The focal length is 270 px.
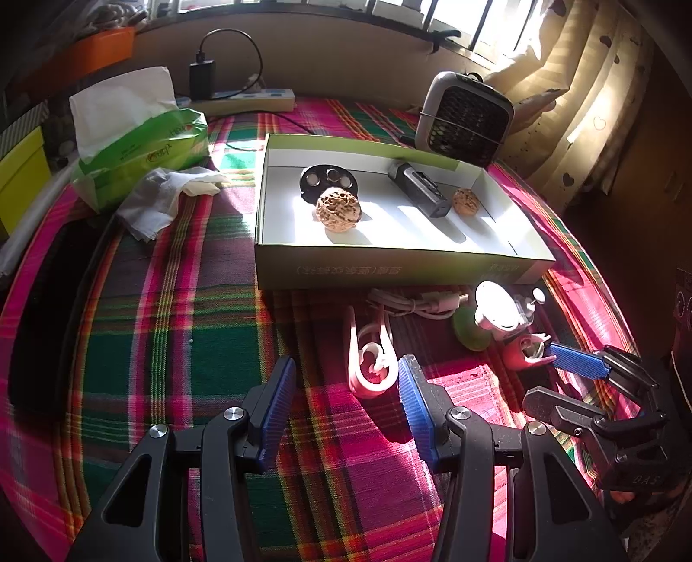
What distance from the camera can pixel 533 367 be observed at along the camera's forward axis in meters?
0.155

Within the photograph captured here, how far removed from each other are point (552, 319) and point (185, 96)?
23.21 inches

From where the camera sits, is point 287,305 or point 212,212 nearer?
point 287,305

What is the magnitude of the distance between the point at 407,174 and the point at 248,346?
0.658ft

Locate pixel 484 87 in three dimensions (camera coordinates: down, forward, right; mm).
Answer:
(-253, 219, 171)

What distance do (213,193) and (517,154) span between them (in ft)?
2.716

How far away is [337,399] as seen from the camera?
4.80 inches

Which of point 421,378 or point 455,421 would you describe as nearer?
point 455,421

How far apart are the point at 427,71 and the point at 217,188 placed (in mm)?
585

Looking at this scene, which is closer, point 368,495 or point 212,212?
point 368,495

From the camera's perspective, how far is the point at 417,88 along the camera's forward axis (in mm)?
474

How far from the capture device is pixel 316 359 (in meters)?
0.132

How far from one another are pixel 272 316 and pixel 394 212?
0.137 m

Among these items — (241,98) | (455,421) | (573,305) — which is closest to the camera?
(455,421)

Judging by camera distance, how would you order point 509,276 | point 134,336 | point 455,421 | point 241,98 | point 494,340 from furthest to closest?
1. point 241,98
2. point 509,276
3. point 494,340
4. point 134,336
5. point 455,421

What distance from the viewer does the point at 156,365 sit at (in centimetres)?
10.9

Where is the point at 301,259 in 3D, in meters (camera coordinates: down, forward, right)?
(-0.017, 0.129, -0.021)

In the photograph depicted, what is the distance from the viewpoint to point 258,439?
0.068m

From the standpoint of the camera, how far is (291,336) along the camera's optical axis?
136 millimetres

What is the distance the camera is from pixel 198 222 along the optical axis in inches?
6.62

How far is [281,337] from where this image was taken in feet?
0.441

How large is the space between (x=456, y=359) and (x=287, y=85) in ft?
1.906

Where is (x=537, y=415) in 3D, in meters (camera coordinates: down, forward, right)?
(0.067, 0.107, 0.105)
